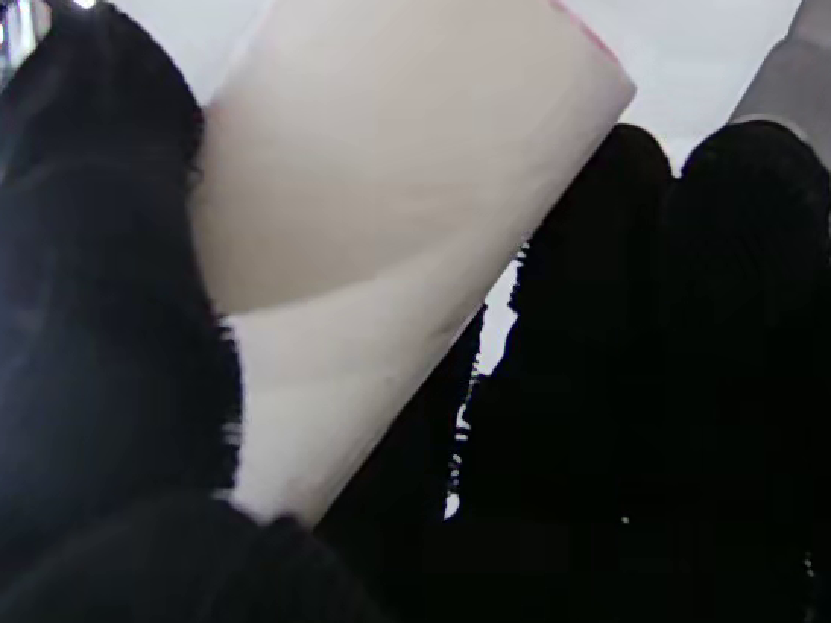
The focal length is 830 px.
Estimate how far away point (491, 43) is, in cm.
8.5
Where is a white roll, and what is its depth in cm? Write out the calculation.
Location: (421, 101)
Edge pixels: (207, 110), (476, 308)
Size in pixels = √((476 − 207)² + (308 − 110)²) = 334 px
True size ≈ 3.8 cm
Distance from the camera = focal length × true size ÷ size in pixels = 830 × 3.8 ÷ 334 = 9.4 cm
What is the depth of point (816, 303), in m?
0.095
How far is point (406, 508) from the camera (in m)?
0.110
